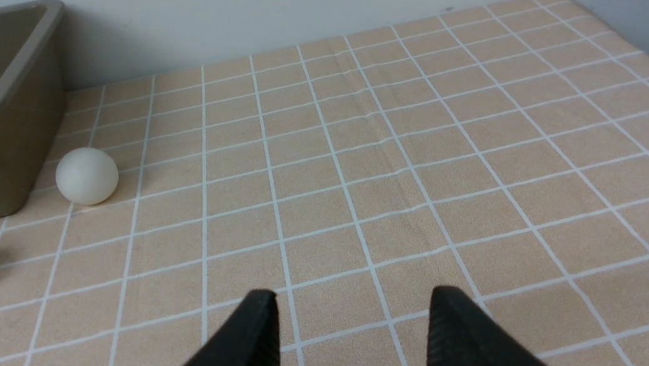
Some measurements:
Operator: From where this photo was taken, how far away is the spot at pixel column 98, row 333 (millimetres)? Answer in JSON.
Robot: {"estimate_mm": 317}
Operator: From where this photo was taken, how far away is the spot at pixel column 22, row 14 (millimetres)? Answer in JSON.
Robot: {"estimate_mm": 511}
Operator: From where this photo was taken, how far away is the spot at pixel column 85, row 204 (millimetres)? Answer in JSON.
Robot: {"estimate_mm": 407}
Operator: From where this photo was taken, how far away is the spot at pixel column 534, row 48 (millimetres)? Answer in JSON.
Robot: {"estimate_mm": 497}
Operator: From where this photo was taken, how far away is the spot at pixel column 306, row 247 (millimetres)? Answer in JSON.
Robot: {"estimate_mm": 345}
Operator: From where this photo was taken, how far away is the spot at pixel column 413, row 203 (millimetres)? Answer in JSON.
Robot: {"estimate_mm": 362}
